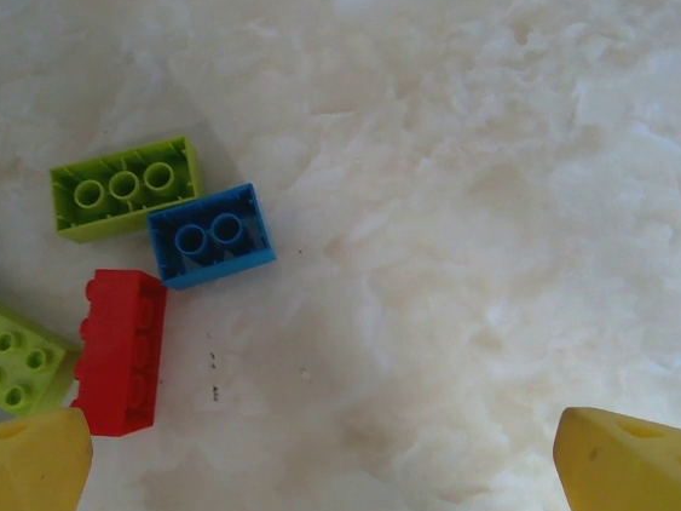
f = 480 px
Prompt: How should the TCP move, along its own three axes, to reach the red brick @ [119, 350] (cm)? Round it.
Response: left 8, down 4, forward 8

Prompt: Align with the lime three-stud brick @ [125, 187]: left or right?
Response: left

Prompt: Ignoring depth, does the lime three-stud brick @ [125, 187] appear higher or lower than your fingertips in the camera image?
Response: Higher

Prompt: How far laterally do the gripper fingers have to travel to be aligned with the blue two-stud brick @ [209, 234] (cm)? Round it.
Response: left 5

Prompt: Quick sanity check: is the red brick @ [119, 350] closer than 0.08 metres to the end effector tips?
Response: No

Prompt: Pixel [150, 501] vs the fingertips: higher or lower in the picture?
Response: Lower

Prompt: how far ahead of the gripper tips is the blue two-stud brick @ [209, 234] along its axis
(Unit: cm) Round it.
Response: 12

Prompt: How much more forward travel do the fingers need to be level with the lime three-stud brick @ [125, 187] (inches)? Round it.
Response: 5

